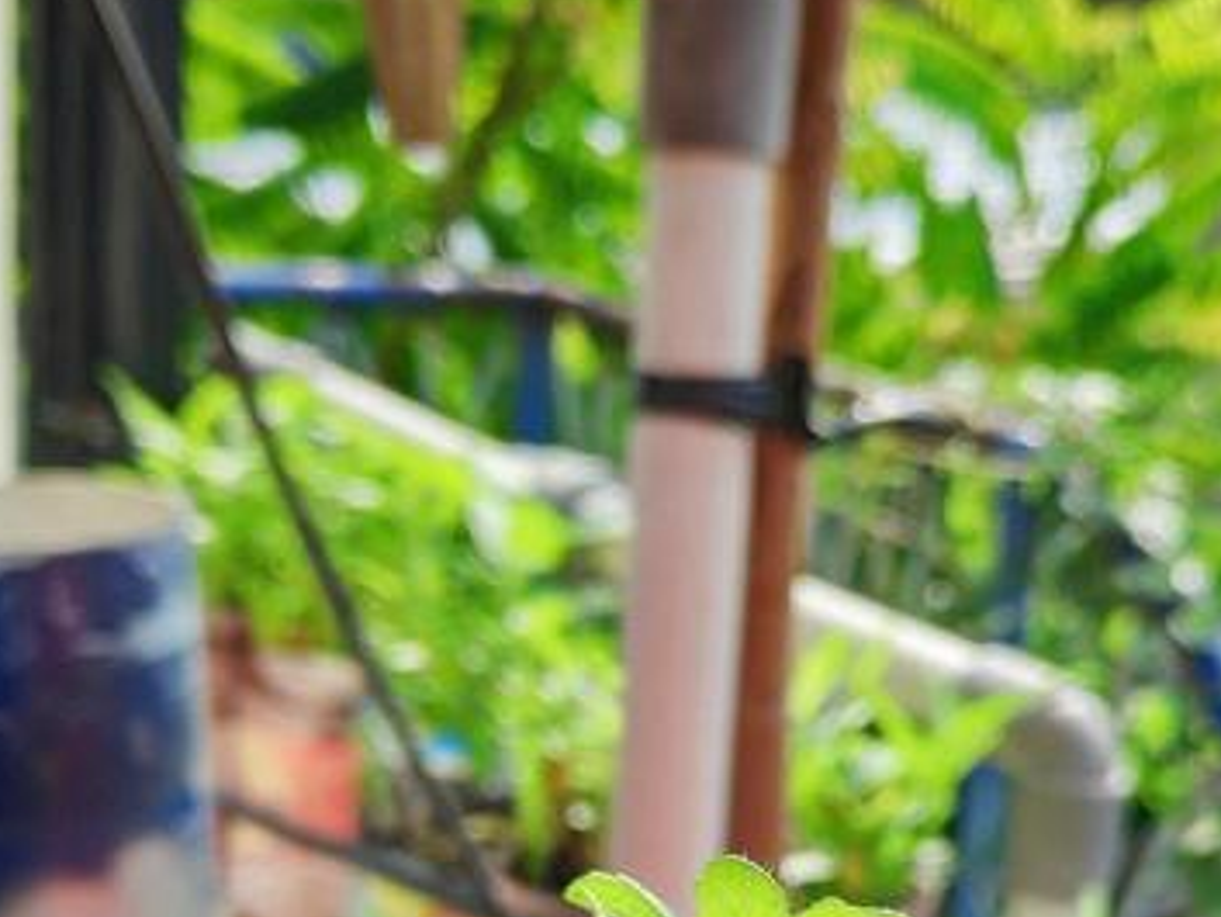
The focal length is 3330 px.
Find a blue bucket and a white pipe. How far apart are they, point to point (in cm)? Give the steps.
Blue bucket: at (67, 749), depth: about 97.4 cm
White pipe: at (690, 517), depth: about 91.5 cm
Gap across the image: about 19.5 cm
Depth gap = 97.4 - 91.5 = 5.9 cm
Distance = sqrt(gap across the image^2 + depth gap^2) = sqrt(19.5^2 + 5.9^2) = 20.4 cm
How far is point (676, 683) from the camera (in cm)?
92.5
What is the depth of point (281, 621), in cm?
145.9
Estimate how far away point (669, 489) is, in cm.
91.4
